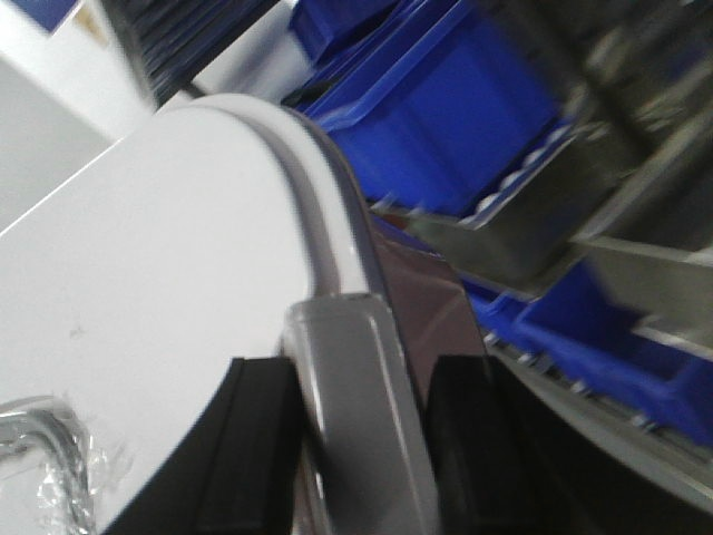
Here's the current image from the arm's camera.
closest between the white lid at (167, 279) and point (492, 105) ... The white lid at (167, 279)
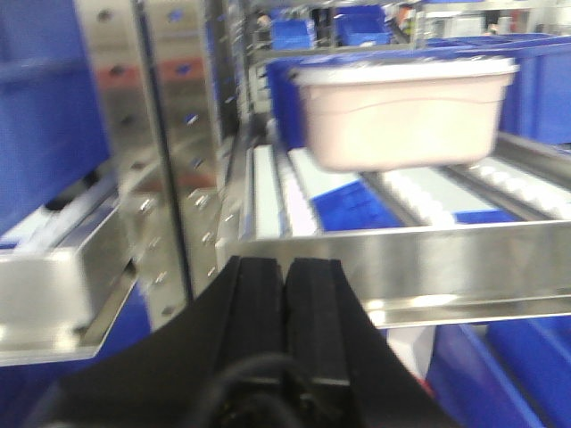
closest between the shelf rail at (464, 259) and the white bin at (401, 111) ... The shelf rail
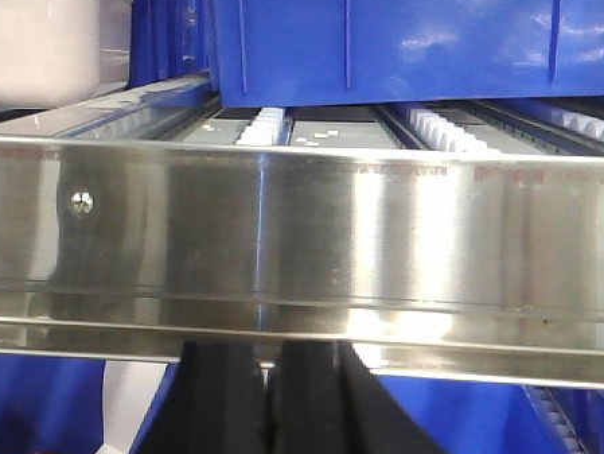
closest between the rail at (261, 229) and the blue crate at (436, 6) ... The rail
